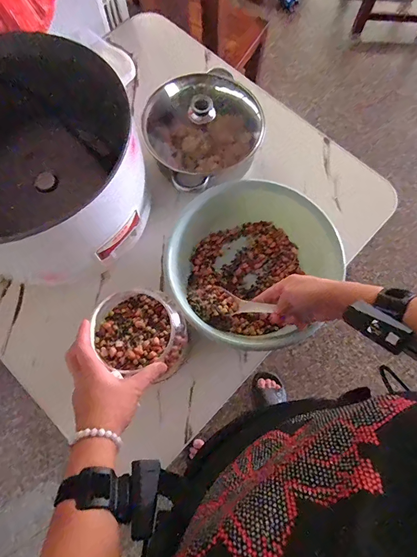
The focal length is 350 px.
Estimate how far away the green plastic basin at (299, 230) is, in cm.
63.3
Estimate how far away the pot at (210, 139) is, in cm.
69.0
